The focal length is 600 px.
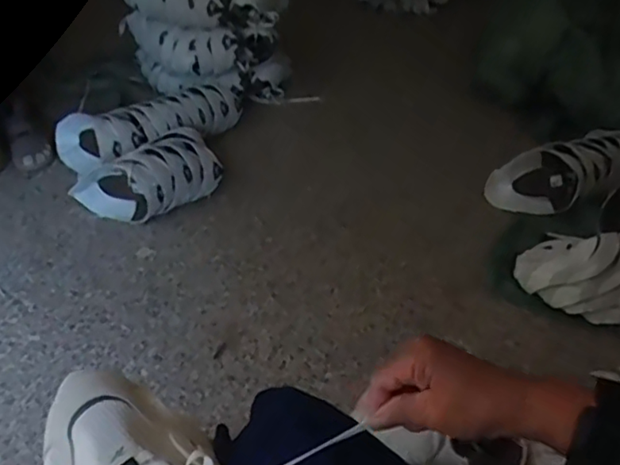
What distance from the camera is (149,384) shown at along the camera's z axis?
1.03 meters

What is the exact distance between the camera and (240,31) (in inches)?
67.50

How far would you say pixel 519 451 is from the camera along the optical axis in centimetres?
38.2

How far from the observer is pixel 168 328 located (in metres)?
1.12

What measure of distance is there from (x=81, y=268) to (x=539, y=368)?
3.009ft

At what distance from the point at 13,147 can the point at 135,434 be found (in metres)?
1.32

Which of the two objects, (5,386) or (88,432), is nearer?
(88,432)

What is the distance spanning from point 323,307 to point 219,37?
911 mm

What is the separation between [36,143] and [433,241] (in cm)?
105.4

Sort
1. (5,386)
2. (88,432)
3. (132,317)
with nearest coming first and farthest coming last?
(88,432), (5,386), (132,317)

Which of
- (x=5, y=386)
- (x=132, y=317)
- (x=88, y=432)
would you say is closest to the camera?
(x=88, y=432)

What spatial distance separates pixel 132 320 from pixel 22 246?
1.168ft

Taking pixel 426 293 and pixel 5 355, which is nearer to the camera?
pixel 5 355

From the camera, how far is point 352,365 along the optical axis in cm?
108.8

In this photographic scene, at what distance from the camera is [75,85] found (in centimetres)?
178.0

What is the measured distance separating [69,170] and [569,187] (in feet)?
4.07

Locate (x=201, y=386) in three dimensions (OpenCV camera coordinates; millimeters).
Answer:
(-188, 266, 1034)

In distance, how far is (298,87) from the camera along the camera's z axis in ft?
6.29

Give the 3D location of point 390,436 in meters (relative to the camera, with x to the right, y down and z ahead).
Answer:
(0.056, 0.143, 0.420)

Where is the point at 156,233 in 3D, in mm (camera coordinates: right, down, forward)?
(-344, 3, 1342)

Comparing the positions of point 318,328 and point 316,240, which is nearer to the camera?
point 318,328

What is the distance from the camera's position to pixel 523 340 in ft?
3.66

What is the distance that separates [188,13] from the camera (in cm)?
164.7
